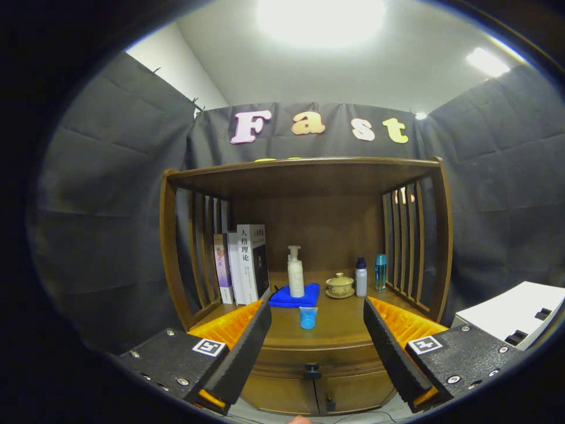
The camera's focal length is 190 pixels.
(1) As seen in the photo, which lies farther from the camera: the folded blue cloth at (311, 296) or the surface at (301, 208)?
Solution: Of the folded blue cloth at (311, 296) and the surface at (301, 208), the more remote from the camera is the surface at (301, 208).
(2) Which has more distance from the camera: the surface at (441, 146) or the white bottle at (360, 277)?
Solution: From the camera's viewpoint, the farther of the white bottle at (360, 277) and the surface at (441, 146) is the surface at (441, 146).
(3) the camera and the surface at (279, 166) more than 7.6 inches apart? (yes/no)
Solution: Yes
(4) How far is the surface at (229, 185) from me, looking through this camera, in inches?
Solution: The surface at (229, 185) sits 17.7 inches from the camera.
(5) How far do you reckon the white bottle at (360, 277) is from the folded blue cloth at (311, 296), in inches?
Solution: The white bottle at (360, 277) and the folded blue cloth at (311, 296) sit about 6.1 inches from each other.
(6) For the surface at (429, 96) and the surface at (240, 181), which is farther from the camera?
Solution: Comparing the surface at (429, 96) with the surface at (240, 181), the object at greater depth is the surface at (429, 96).
